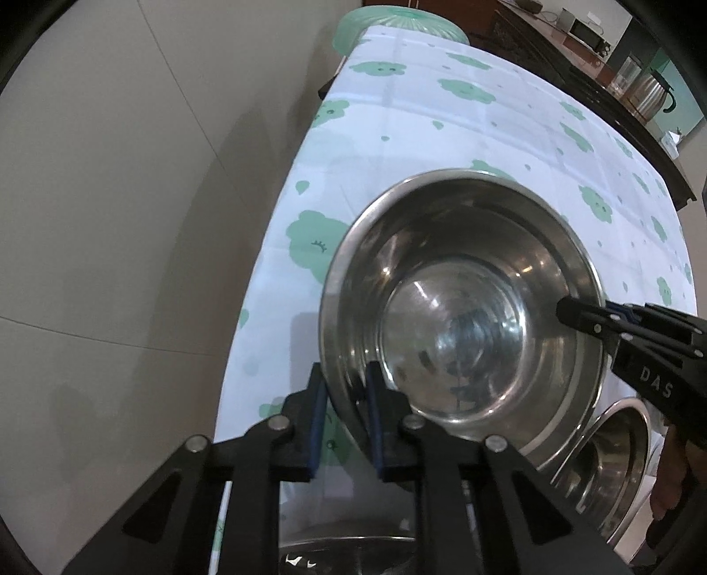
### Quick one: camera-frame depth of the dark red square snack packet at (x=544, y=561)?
This photo doesn't show any dark red square snack packet.

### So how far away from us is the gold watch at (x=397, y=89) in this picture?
The camera can't see the gold watch from here.

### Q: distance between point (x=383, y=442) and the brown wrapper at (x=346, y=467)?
I don't see a brown wrapper.

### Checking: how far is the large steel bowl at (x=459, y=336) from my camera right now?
6.6 inches

